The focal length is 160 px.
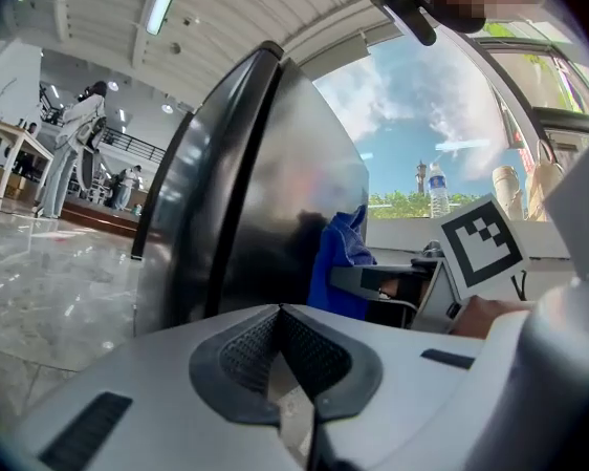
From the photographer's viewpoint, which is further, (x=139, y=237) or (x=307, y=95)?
(x=139, y=237)

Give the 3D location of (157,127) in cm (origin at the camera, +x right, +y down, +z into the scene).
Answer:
(-599.5, -479.2, 464.6)

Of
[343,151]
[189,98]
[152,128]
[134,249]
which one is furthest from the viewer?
[152,128]

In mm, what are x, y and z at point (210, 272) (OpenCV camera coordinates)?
(-61, 27, 105)

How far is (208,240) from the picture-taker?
102 mm

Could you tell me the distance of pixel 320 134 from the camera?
202mm

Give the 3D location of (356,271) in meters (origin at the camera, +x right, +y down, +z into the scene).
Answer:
(0.067, 0.039, 0.165)

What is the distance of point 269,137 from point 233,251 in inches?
4.28

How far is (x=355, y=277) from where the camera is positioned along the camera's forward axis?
0.538 ft

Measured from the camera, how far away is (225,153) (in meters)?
0.105

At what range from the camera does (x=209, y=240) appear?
10.2 cm

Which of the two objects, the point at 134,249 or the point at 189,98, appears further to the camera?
the point at 189,98

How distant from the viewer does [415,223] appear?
40.9 centimetres

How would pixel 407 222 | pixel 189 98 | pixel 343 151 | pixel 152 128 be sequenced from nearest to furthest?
pixel 343 151 < pixel 407 222 < pixel 189 98 < pixel 152 128

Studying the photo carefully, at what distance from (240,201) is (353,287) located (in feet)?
0.467

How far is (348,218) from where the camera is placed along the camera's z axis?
196mm

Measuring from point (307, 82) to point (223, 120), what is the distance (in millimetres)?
166

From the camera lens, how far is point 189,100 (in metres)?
2.059

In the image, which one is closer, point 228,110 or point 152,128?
point 228,110

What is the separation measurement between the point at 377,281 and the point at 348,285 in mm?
35

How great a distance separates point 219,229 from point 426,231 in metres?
0.516

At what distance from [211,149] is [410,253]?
536 millimetres

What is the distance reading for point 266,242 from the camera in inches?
5.58
